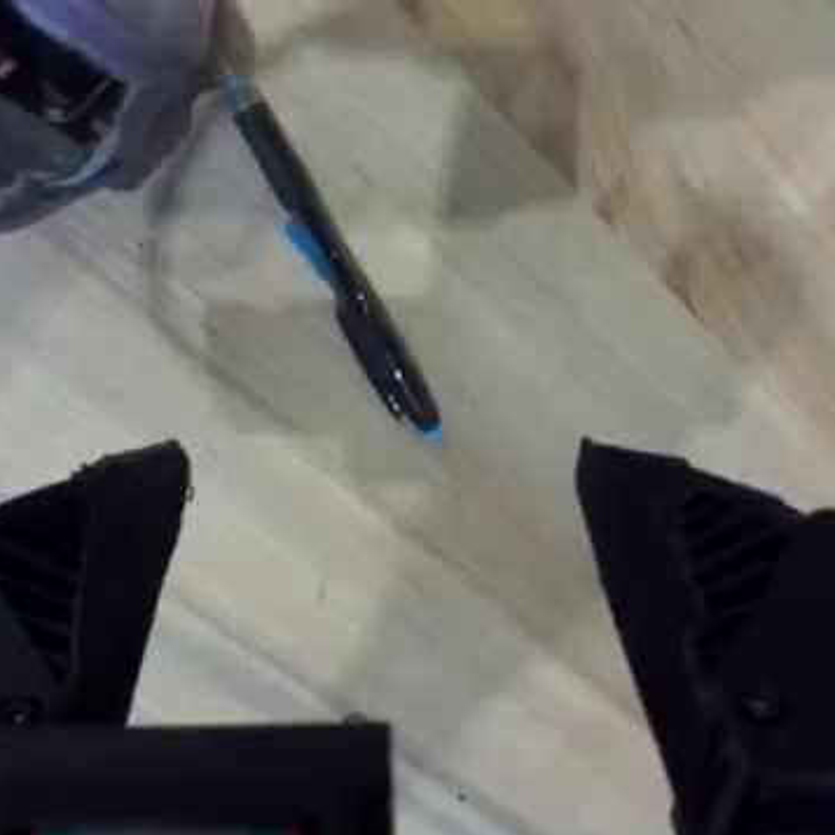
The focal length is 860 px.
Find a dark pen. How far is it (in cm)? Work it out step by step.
Location: (333, 281)
Endpoints: (225, 79), (431, 438)
Apparent size = sqrt((431 - 225)**2 + (438 - 79)**2) = 414 px
True size ~ 14.1 cm
Depth = focal length * true size / apparent size = 860 * 14.1 / 414 = 29.3 cm
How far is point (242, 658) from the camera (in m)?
0.370
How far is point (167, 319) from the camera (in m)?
0.307
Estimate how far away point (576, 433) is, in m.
0.323
